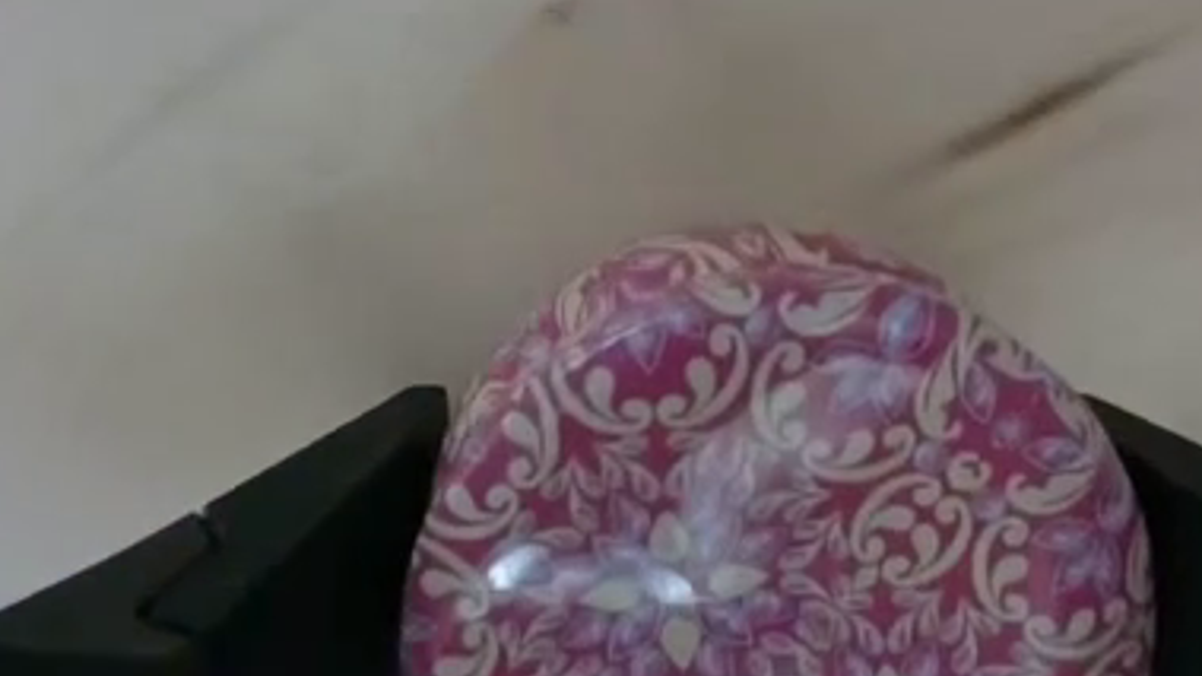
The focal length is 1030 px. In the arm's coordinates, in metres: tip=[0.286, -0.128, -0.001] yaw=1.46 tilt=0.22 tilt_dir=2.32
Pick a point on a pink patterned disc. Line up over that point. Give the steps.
Pink patterned disc: at (778, 582)
Where the gripper would land: (745, 436)
Error right in the image ≈ -0.004 m
Error up in the image ≈ 0.000 m
Image right, in the arm's axes = (cos(yaw), sin(yaw)) = (cos(1.46), sin(1.46)) = (0.111, 0.994)
Image up, in the arm's axes = (-sin(yaw), cos(yaw)) = (-0.994, 0.111)
Move = error right × image right + error up × image up = -0.004 × (0.111, 0.994) + 0.000 × (-0.994, 0.111) = (0.000, -0.004) m
Goal = tip + move = (0.286, -0.128) + (0.000, -0.004) = (0.286, -0.132) m
Length of the move = √(0.000² + (-0.004)²) = 0.004 m
Lined up before the move (within 0.02 m)? 0.004 < 0.02, so yes
